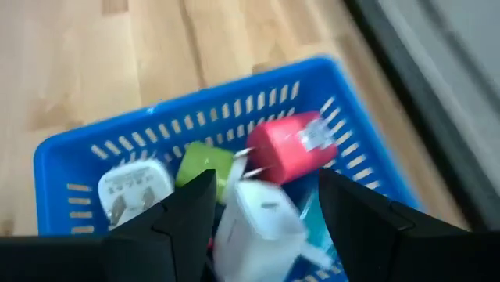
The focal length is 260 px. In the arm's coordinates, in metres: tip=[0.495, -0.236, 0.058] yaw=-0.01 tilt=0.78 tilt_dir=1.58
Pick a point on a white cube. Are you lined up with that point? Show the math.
White cube: pixel (262, 223)
Where the gripper would land if lowered straight down: (272, 186)
Offset right in the image ~ -0.005 m
Offset up in the image ~ -0.017 m
Image right, in the arm's axes = (cos(yaw), sin(yaw)) = (cos(-0.01), sin(-0.01)) = (1.000, -0.010)
Image up, in the arm's axes = (-sin(yaw), cos(yaw)) = (0.010, 1.000)
Move = offset right * image right + offset up * image up = -0.005 * (1.000, -0.010) + (-0.017) * (0.010, 1.000) = (-0.005, -0.017) m
New position = tip + move = (0.495, -0.236) + (-0.005, -0.017) = (0.490, -0.253) m
Length of the move = sqrt((-0.005)**2 + (-0.017)**2) = 0.018 m
Lined up (within 0.02 m)? 0.018 < 0.02, so yes
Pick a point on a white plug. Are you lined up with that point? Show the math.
White plug: pixel (133, 188)
Where the gripper would land if lowered straight down: (272, 186)
Offset right in the image ~ -0.060 m
Offset up in the image ~ -0.003 m
Image right, in the arm's axes = (cos(yaw), sin(yaw)) = (cos(-0.01), sin(-0.01)) = (1.000, -0.010)
Image up, in the arm's axes = (-sin(yaw), cos(yaw)) = (0.010, 1.000)
Move = offset right * image right + offset up * image up = -0.060 * (1.000, -0.010) + (-0.003) * (0.010, 1.000) = (-0.060, -0.002) m
New position = tip + move = (0.495, -0.236) + (-0.060, -0.002) = (0.435, -0.238) m
Length of the move = sqrt((-0.060)**2 + (-0.002)**2) = 0.060 m
Lined up (within 0.02 m)? 0.060 >= 0.02, so no
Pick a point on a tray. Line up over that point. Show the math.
Tray: pixel (233, 86)
Where the gripper would land if lowered straight down: (272, 186)
Offset right in the image ~ -0.017 m
Offset up in the image ~ 0.050 m
Image right, in the arm's axes = (cos(yaw), sin(yaw)) = (cos(-0.01), sin(-0.01)) = (1.000, -0.010)
Image up, in the arm's axes = (-sin(yaw), cos(yaw)) = (0.010, 1.000)
Move = offset right * image right + offset up * image up = -0.017 * (1.000, -0.010) + 0.050 * (0.010, 1.000) = (-0.017, 0.050) m
New position = tip + move = (0.495, -0.236) + (-0.017, 0.050) = (0.478, -0.186) m
Length of the move = sqrt((-0.017)**2 + 0.050**2) = 0.053 m
Already lined up (within 0.02 m)? 0.053 >= 0.02, so no
